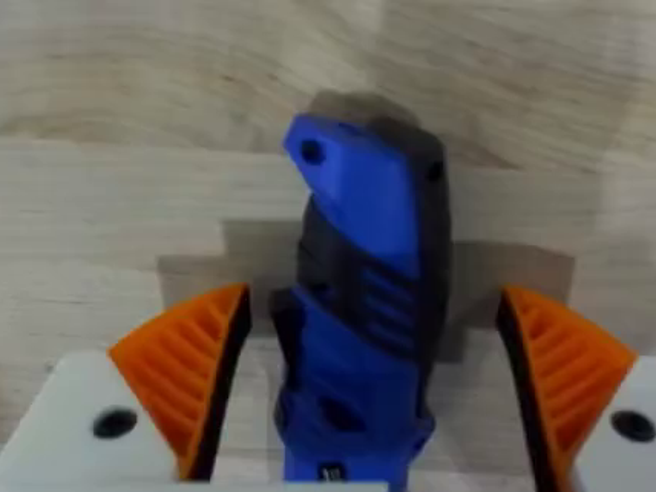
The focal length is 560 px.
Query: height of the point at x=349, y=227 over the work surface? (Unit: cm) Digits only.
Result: 3.6
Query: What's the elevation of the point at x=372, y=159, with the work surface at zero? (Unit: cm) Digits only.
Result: 3.5
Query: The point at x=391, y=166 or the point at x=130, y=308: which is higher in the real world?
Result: point at x=391, y=166
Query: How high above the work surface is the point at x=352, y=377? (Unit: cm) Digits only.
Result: 3.8
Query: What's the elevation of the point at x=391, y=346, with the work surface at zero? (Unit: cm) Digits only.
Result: 3.7
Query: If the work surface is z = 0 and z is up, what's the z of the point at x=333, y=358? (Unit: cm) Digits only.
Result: 3.7
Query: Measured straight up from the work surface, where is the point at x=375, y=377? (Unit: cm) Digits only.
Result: 3.8
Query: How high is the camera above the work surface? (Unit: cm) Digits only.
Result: 17.4
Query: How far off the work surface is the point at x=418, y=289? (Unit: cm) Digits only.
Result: 3.4
